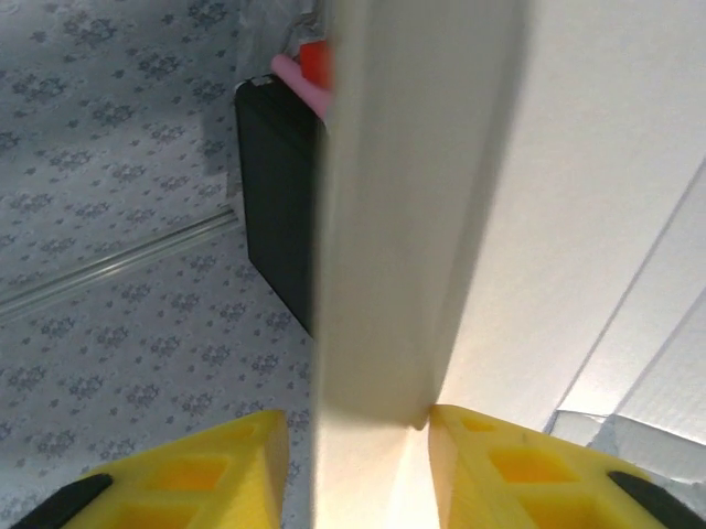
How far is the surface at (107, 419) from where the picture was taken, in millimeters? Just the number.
673
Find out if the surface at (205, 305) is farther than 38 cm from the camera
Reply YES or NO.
YES
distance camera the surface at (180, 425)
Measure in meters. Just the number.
0.69
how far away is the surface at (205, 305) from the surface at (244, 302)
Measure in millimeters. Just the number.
70
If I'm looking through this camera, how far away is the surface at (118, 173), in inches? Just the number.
25
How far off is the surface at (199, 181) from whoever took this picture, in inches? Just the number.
30
